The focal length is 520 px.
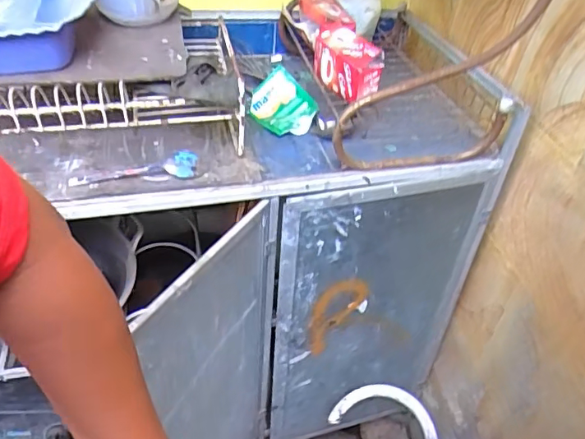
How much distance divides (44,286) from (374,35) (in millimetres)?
782

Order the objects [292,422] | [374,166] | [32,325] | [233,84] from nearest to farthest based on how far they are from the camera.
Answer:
[32,325], [233,84], [374,166], [292,422]

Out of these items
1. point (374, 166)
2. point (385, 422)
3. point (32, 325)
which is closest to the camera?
point (32, 325)

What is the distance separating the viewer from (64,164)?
2.183ft

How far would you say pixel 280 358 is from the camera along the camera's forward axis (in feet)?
2.845

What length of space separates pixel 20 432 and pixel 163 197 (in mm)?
615

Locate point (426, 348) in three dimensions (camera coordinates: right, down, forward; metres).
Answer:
(0.258, 0.248, 0.993)

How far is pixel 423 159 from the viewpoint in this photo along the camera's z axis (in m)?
0.708

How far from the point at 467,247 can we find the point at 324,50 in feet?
1.249

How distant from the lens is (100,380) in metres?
0.352

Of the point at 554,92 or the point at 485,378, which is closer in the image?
the point at 554,92

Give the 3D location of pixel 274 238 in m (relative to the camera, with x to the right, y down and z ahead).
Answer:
(-0.025, 0.027, 0.725)

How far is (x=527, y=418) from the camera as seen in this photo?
766 millimetres

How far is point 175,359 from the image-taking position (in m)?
0.631

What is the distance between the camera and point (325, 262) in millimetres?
754

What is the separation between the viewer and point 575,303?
26.17 inches

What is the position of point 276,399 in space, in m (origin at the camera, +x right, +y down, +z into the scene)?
(-0.029, 0.324, 0.935)

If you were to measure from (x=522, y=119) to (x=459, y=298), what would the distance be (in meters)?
0.355

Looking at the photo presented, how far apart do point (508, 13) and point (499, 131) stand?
0.189 metres

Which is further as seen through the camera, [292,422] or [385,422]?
[385,422]

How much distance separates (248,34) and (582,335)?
70.6 cm

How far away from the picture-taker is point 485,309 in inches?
34.21
